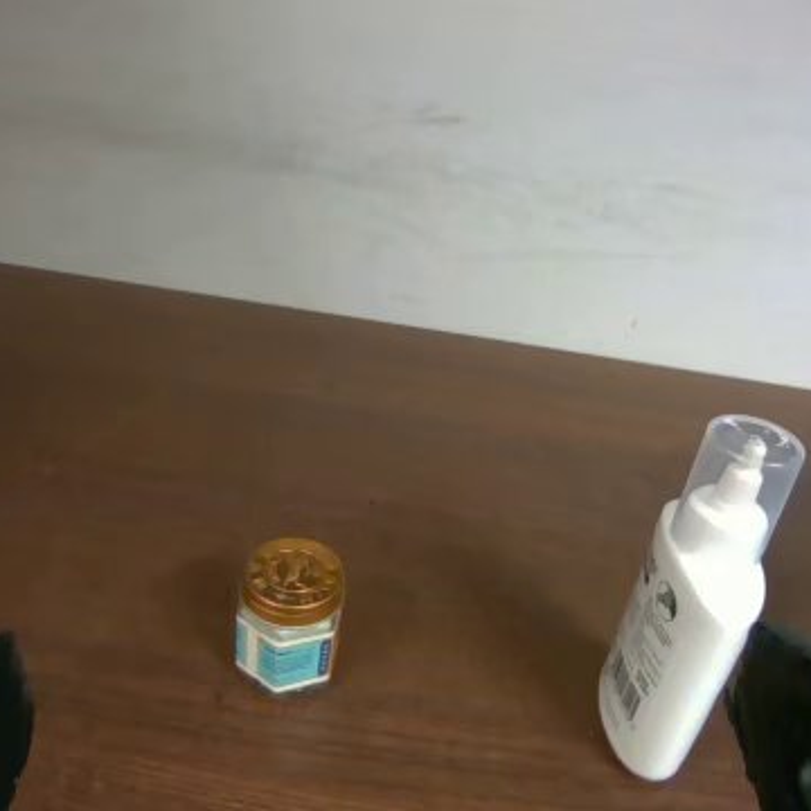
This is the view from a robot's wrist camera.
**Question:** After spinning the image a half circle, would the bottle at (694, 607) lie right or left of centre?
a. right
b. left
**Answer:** b. left

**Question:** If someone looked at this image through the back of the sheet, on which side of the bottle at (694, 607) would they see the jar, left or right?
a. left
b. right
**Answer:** b. right

